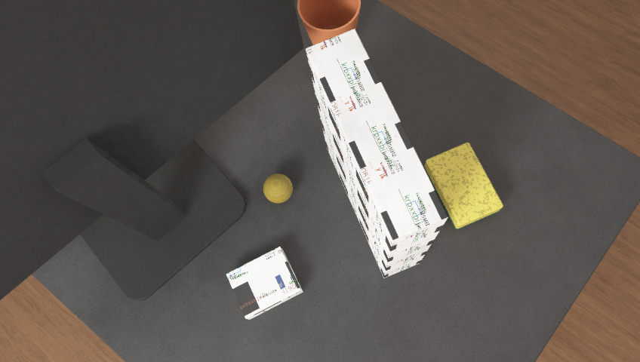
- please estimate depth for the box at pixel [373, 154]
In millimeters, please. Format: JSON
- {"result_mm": 504}
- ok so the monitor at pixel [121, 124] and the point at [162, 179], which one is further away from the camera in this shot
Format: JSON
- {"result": "point at [162, 179]"}
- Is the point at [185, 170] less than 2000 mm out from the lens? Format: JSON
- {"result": true}
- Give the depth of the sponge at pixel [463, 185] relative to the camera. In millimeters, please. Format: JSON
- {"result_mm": 750}
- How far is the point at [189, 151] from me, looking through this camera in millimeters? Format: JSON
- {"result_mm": 825}
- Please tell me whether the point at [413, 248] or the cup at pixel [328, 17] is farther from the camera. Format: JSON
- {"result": "cup at pixel [328, 17]"}
